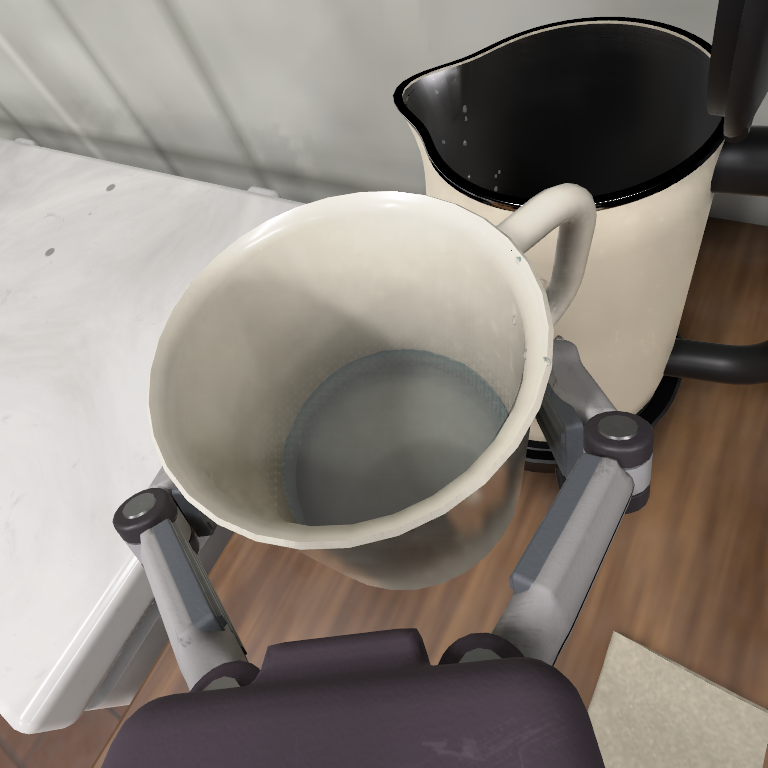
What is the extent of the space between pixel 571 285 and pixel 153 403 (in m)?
0.117

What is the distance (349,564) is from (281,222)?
78 millimetres

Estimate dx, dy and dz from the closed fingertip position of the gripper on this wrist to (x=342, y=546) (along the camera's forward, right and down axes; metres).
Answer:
(-0.054, -0.005, 0.019)

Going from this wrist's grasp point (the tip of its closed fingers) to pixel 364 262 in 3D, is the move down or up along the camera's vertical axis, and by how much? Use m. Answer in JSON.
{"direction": "up", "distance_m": 0.038}

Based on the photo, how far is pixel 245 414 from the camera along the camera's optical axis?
0.431 feet

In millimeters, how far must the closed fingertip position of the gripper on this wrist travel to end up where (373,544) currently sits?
50

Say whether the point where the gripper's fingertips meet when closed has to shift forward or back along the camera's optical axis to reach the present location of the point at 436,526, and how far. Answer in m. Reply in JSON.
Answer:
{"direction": "back", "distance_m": 0.043}

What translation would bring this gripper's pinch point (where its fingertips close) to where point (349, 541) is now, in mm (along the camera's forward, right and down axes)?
(-55, -4, 18)

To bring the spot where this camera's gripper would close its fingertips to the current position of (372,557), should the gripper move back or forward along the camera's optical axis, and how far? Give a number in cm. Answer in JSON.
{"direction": "back", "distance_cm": 3.5}

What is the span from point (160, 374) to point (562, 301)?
115 millimetres

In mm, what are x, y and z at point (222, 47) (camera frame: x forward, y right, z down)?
(506, -168, -349)

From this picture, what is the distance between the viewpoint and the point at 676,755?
10.05 inches

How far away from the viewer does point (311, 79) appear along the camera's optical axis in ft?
1.596

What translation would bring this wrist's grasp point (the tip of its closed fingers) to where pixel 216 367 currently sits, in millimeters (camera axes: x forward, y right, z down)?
(-12, -39, -10)

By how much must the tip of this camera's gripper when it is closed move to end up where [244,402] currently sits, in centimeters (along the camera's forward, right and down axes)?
(0.1, -3.6, -0.1)

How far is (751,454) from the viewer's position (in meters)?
0.315

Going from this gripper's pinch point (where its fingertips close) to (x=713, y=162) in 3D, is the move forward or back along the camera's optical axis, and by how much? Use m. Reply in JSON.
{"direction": "forward", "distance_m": 0.050}

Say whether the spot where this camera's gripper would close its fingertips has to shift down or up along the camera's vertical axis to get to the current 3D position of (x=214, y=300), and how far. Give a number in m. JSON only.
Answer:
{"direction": "up", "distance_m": 0.026}

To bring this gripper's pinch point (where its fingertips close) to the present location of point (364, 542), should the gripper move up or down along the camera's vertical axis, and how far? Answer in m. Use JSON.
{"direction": "down", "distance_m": 0.018}

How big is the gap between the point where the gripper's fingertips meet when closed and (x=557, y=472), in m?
0.207
